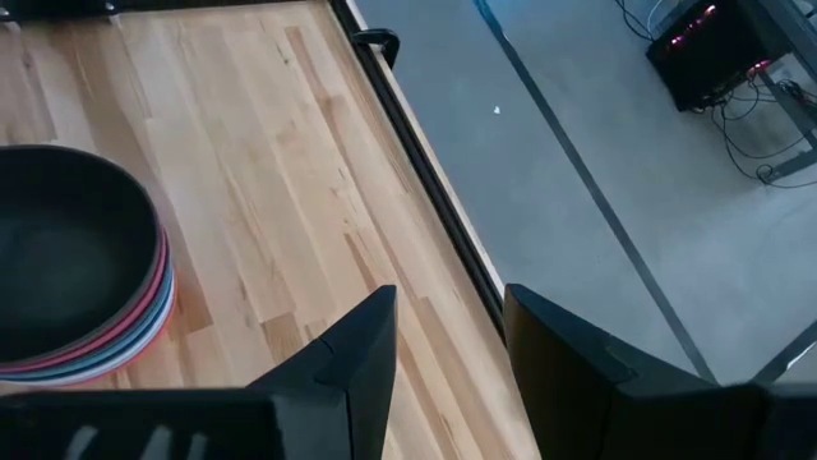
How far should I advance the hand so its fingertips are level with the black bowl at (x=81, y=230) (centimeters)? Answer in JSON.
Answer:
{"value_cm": 23.2}
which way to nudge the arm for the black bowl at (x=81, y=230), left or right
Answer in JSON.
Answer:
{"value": "left"}
